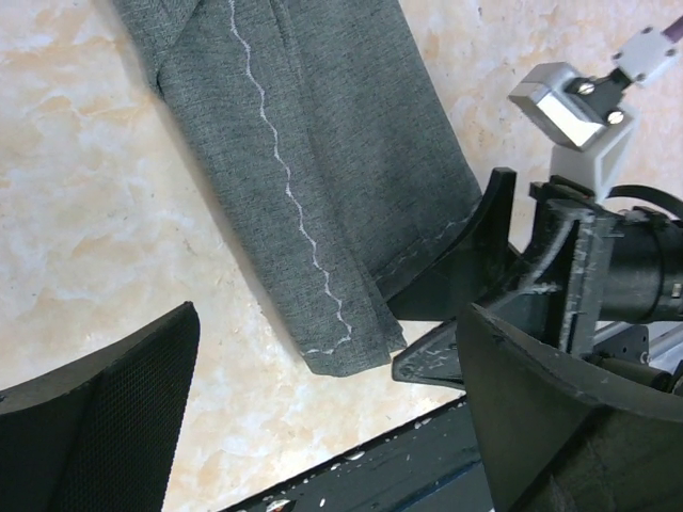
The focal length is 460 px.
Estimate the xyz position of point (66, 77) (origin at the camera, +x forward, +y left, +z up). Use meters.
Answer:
(0.217, 0.133, 0.087)

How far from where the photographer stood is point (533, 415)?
0.09 meters

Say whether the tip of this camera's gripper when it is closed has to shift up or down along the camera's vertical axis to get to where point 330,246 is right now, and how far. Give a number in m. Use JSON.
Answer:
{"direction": "up", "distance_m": 0.025}

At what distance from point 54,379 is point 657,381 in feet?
1.57

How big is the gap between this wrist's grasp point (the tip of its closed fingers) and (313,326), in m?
0.13

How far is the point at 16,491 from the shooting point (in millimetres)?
62

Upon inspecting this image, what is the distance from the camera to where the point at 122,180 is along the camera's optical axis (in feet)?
0.77

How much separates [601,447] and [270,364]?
0.792 ft

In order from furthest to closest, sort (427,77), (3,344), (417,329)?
(417,329), (427,77), (3,344)

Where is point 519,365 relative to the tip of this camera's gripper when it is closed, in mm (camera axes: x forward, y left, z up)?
(-49, -43, -4)

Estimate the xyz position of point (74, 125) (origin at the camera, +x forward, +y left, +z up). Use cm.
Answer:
(22.1, 13.2, 6.4)

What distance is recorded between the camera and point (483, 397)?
0.12m

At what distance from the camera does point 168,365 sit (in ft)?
0.39

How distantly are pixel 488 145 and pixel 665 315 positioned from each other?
0.18m

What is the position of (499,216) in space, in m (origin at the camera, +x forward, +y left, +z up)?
(0.285, -0.097, 0.025)

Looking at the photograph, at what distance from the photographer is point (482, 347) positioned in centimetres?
12.4

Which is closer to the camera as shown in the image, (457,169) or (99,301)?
(99,301)

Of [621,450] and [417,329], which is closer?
[621,450]

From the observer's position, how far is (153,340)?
109 mm

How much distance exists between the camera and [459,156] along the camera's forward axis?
32.6 cm

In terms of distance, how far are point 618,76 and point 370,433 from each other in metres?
0.27

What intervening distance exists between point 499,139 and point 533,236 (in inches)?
7.30

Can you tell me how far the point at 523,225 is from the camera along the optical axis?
405 mm

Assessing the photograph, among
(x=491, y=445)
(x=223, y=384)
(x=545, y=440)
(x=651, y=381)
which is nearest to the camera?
(x=545, y=440)

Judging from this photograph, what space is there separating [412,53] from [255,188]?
14.5 centimetres

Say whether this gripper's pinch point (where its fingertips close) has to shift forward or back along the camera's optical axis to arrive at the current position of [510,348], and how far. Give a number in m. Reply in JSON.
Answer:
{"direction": "back", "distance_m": 0.043}

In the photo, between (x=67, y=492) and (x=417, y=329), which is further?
(x=417, y=329)
